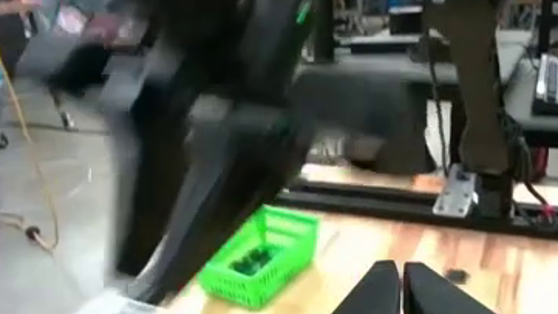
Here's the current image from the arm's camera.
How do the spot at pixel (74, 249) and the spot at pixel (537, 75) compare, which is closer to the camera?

the spot at pixel (537, 75)

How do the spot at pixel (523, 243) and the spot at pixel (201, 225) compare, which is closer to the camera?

the spot at pixel (201, 225)

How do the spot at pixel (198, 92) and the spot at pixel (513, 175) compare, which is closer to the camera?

the spot at pixel (198, 92)

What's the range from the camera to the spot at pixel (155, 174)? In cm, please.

approx. 21.8 cm

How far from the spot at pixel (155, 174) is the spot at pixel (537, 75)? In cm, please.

approx. 111.9 cm

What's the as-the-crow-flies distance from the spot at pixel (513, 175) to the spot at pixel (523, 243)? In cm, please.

approx. 9.5 cm

